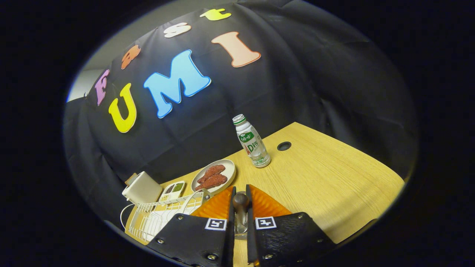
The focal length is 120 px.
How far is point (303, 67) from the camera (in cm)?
49.5
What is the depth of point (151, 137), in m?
0.556
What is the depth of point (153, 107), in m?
0.516
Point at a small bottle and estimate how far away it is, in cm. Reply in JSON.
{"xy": [249, 138], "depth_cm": 32.7}
